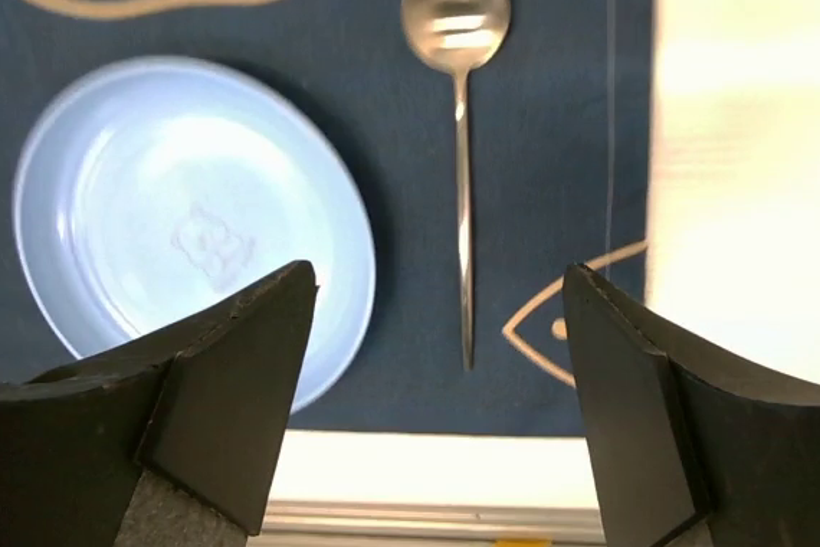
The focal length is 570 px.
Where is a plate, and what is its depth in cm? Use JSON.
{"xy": [173, 182], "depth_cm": 30.6}
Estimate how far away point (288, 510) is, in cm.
36.5
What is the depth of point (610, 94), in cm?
27.0
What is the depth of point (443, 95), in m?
0.280
